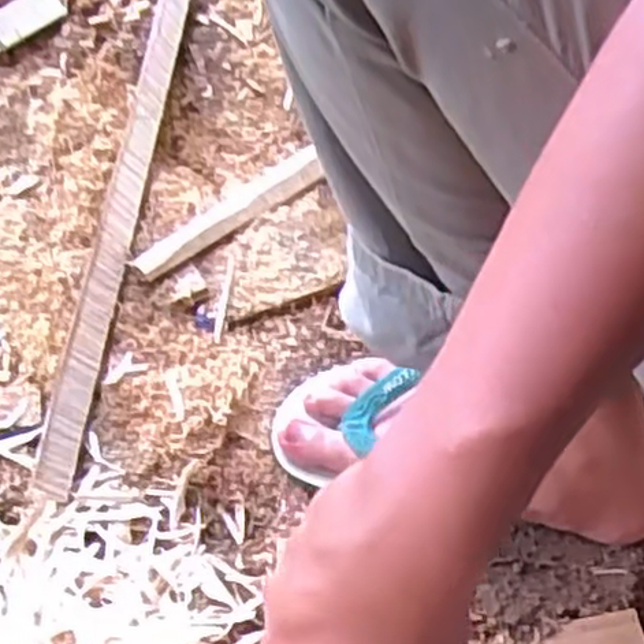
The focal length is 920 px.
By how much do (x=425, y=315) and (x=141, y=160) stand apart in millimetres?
280

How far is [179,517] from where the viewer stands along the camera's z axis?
0.572m

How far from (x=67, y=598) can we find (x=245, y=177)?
1.105 ft

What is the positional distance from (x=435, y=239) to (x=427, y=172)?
0.138 ft

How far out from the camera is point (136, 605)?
532 mm

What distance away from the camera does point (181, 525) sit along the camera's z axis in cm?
57.1

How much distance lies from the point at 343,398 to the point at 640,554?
21.6 centimetres

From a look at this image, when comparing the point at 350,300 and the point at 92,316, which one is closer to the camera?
the point at 350,300

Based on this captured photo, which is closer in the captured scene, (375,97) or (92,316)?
(375,97)

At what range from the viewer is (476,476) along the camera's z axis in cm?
27.8

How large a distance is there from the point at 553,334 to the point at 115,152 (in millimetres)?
477

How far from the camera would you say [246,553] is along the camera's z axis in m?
0.575

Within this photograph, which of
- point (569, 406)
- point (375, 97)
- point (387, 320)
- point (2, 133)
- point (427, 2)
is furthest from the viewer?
point (2, 133)

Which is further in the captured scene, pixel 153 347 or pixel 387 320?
pixel 153 347

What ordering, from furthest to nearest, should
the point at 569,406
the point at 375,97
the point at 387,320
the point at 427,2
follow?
1. the point at 387,320
2. the point at 375,97
3. the point at 427,2
4. the point at 569,406

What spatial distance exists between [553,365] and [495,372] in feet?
0.058

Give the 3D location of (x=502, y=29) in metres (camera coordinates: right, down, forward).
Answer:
(0.060, -0.097, 0.313)

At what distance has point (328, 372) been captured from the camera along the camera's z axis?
0.619 metres

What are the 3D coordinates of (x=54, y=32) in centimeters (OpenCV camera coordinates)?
(-20.4, -22.0, 73.8)

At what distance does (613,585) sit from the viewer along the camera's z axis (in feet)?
1.832

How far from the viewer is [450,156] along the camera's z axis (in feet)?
1.247

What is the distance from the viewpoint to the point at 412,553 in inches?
11.28

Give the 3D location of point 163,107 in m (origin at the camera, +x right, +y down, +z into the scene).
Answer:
(-0.115, -0.155, 0.694)
